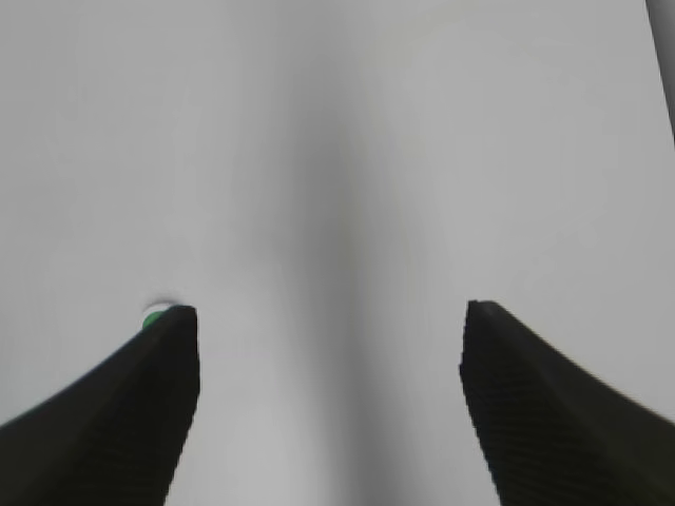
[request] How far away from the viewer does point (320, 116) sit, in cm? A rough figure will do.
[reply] approx. 37 cm
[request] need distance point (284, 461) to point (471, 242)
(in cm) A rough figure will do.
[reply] approx. 20 cm
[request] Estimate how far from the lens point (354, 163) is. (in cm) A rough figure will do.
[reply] approx. 36 cm
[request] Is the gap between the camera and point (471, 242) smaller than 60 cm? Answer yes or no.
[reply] yes
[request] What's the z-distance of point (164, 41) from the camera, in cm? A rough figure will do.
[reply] approx. 36 cm
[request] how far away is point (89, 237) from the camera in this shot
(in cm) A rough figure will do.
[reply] approx. 35 cm
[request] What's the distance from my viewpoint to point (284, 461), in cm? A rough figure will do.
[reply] approx. 35 cm
